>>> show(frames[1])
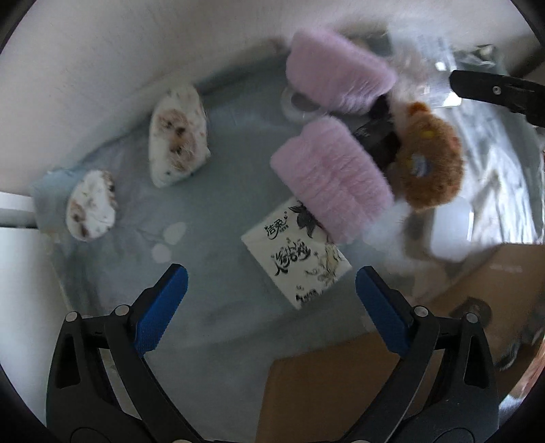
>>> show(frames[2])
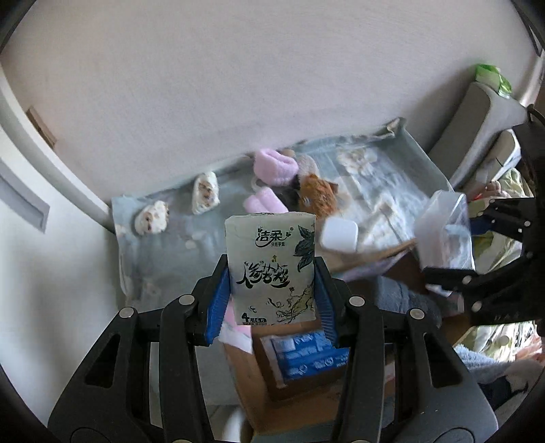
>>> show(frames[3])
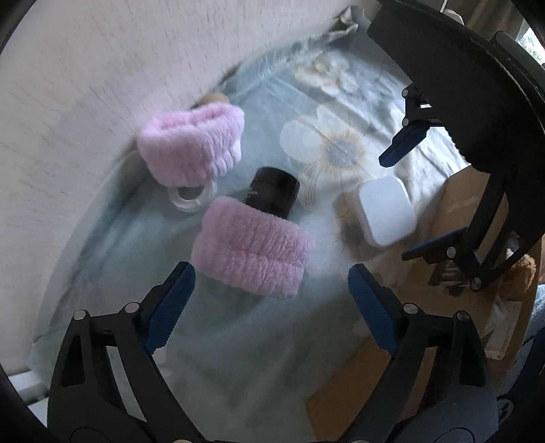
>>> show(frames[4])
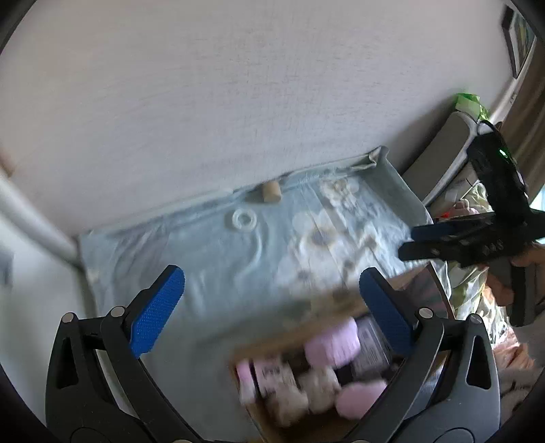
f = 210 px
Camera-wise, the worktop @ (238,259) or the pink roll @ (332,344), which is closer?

pink roll

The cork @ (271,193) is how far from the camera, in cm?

36.8

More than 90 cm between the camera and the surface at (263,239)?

Nope.

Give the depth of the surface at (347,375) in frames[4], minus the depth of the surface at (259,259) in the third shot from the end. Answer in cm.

11.4

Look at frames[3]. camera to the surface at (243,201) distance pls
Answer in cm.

15.6

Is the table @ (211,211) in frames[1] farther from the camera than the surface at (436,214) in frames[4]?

Nope.

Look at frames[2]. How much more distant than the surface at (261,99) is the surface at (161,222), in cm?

8.5

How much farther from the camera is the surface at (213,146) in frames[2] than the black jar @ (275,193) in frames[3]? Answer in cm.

18.6

